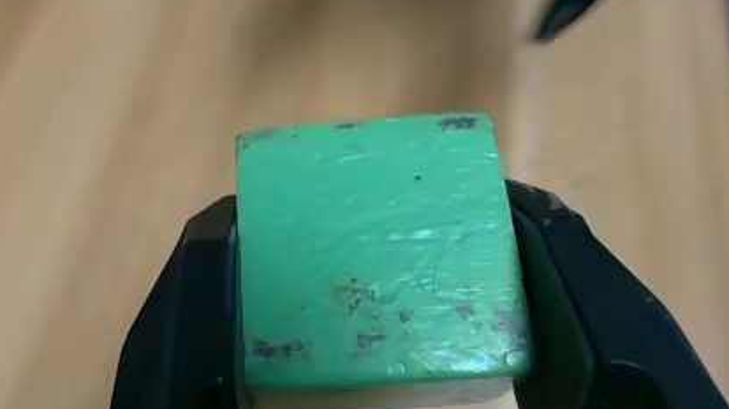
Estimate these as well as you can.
- Could a parallel gripper set to 1 inch close around the green block seen at 384,290?
= no
